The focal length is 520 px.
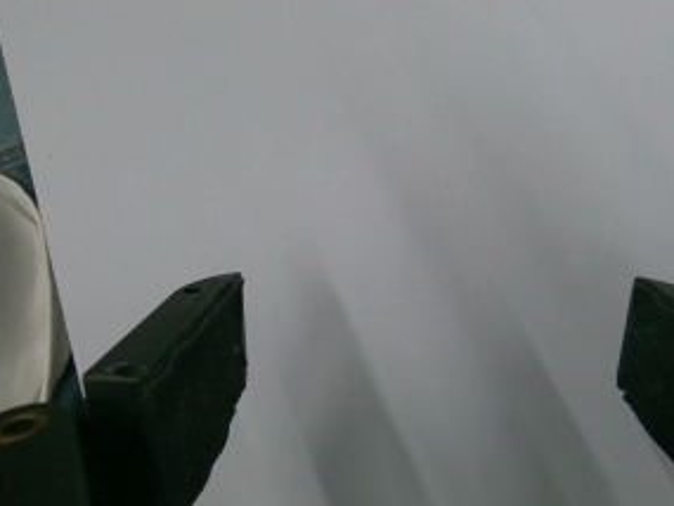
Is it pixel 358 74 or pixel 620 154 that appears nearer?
pixel 620 154

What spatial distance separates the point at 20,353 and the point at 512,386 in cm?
22.0

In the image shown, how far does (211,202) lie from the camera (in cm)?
14.7

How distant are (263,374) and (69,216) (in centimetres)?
7.5

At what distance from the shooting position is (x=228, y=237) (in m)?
0.14

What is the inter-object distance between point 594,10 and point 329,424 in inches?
5.67

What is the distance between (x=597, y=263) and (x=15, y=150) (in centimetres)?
31.1

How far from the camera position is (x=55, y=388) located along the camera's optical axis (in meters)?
0.24

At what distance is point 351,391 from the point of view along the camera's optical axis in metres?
0.12

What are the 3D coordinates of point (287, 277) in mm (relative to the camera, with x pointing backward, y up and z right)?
(-135, -6, -12)

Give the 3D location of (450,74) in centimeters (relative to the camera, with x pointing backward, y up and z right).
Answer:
(-15.1, 5.3, 3.4)

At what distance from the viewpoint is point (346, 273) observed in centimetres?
13.3

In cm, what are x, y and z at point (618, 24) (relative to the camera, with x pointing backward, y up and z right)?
(-14.9, 6.9, 8.5)

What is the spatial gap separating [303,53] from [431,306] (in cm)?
9.0

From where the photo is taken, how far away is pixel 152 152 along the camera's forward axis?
15.7 cm

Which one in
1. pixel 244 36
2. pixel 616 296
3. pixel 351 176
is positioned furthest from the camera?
pixel 244 36

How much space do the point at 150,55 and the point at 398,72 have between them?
0.08 metres

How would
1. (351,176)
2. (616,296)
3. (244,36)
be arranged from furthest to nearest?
(244,36) > (351,176) > (616,296)

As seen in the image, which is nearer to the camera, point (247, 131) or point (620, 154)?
point (620, 154)

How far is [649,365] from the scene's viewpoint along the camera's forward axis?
7.6cm

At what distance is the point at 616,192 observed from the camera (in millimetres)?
129

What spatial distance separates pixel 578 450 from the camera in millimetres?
108

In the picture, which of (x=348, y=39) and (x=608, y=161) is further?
(x=348, y=39)
